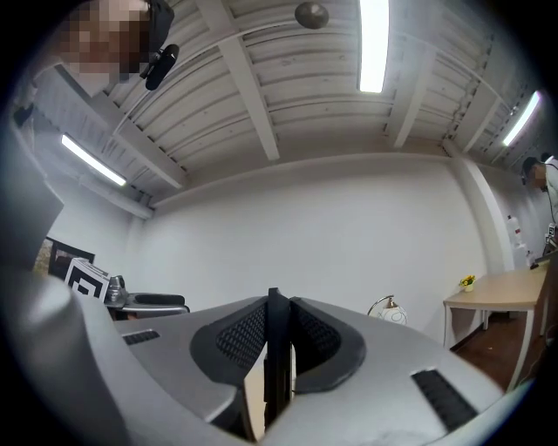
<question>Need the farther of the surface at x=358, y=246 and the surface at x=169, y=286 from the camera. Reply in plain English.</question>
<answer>I think the surface at x=169, y=286.</answer>
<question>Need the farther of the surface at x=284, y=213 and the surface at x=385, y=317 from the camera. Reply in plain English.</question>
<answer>I think the surface at x=284, y=213.</answer>
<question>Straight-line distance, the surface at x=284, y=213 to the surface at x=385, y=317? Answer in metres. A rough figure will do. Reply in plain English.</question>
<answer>Around 1.2 metres, point to point.</answer>
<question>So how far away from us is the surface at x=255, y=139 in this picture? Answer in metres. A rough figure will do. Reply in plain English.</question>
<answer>That's 1.5 metres.</answer>
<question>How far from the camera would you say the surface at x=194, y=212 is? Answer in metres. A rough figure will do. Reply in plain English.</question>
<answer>I'd estimate 1.7 metres.</answer>
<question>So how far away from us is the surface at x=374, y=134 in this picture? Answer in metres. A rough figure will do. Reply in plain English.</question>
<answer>Close to 1.4 metres.</answer>
